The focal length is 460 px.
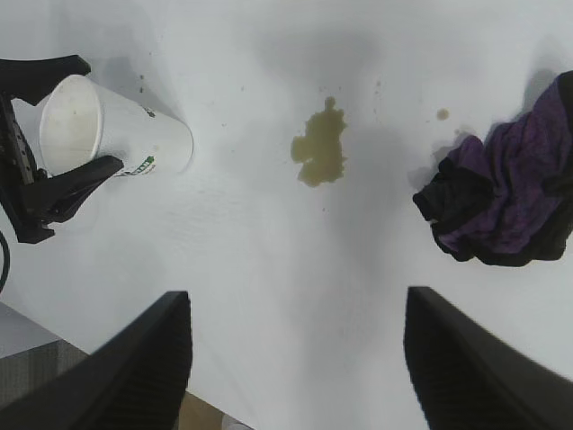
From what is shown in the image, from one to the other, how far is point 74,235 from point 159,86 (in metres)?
0.220

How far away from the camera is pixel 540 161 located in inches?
10.96

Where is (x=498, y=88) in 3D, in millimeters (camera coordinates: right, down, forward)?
(140, -84, 306)

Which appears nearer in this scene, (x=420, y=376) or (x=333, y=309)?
(x=420, y=376)

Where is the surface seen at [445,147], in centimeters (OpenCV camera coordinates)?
(11.3, -4.8, 32.7)

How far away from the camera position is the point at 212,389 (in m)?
0.453

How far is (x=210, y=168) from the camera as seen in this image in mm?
450

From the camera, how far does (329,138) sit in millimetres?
378

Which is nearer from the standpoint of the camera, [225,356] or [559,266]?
[559,266]

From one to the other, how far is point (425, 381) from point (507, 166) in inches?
8.66

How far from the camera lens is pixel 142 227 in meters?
0.504

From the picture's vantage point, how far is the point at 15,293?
2.116 feet

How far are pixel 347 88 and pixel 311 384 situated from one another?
0.812ft

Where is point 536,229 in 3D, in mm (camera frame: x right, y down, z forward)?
(150, 9, 280)

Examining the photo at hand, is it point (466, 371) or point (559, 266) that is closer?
point (466, 371)

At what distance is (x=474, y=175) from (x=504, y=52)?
0.088 m

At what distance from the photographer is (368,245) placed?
0.364 m

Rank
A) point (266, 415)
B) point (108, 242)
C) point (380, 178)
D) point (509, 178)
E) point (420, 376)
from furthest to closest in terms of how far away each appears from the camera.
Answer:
point (108, 242) > point (266, 415) > point (380, 178) > point (509, 178) > point (420, 376)

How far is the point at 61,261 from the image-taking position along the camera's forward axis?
23.00 inches

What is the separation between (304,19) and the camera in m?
0.386

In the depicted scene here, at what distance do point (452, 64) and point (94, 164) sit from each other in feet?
0.865

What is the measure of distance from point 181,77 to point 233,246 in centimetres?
18.2

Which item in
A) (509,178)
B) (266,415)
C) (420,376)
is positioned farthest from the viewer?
(266,415)
